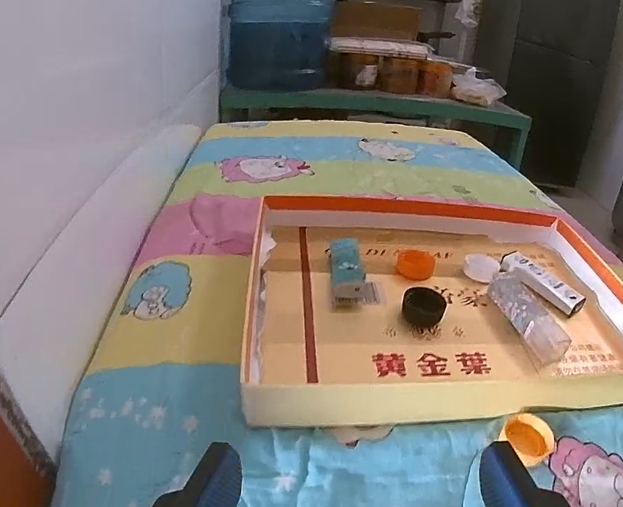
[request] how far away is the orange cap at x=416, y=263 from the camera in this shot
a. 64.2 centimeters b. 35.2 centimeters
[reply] b.
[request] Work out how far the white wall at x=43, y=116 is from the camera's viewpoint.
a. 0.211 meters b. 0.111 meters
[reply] a.
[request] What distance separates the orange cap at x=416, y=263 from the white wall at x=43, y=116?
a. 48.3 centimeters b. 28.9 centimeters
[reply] b.
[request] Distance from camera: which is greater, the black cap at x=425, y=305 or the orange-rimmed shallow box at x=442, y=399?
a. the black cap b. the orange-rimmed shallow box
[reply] a.
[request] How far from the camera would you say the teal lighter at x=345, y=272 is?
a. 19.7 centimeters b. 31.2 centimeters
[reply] b.
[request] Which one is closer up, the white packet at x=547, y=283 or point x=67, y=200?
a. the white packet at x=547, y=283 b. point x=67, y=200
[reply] b.
